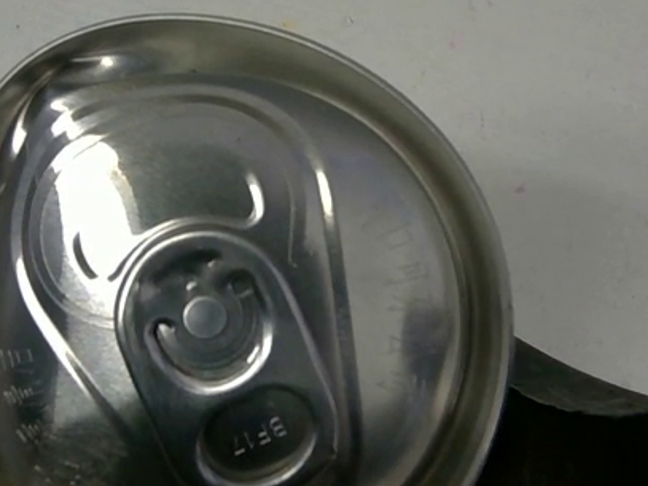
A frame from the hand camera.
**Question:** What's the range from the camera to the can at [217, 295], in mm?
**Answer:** Approx. 74 mm

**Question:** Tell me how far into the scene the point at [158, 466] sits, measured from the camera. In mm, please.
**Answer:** Approx. 73 mm

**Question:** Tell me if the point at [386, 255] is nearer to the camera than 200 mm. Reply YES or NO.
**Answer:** YES

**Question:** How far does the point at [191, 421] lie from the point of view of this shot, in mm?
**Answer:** Approx. 72 mm

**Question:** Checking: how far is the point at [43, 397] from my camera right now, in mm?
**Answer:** Approx. 74 mm

